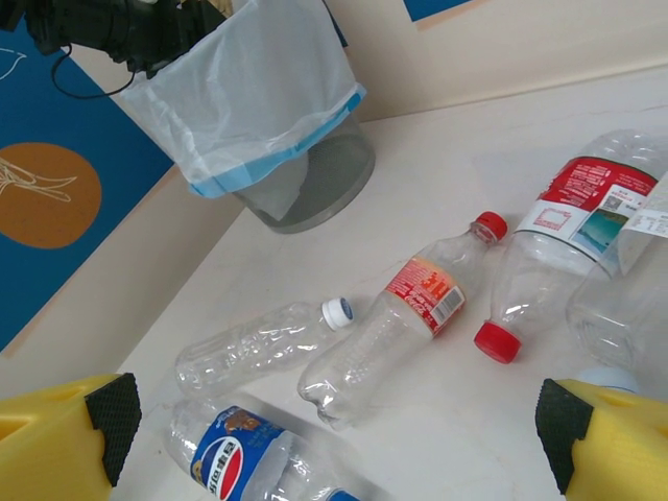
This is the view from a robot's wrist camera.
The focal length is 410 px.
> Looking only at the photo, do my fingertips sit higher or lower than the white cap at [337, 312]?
lower
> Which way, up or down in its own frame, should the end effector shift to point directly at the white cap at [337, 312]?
down
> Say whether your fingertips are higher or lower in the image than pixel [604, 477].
higher
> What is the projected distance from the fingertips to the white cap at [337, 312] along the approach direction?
26.8 centimeters
